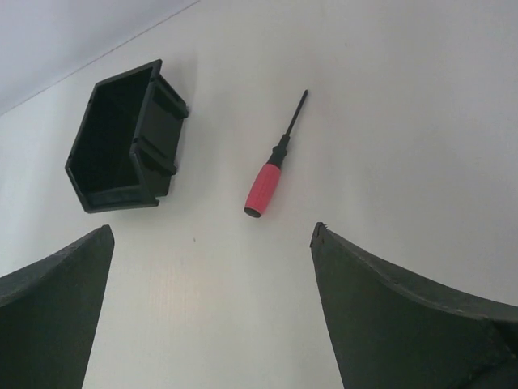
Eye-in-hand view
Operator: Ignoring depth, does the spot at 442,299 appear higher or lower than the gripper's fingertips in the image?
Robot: The spot at 442,299 is lower in the image.
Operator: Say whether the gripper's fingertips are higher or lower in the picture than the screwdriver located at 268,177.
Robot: The gripper's fingertips are lower in the picture.
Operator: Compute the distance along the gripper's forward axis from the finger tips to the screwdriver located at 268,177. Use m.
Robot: Along the gripper's pointing direction, the screwdriver located at 268,177 lies ahead of the fingertips by 0.146 metres.
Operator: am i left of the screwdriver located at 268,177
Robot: Yes
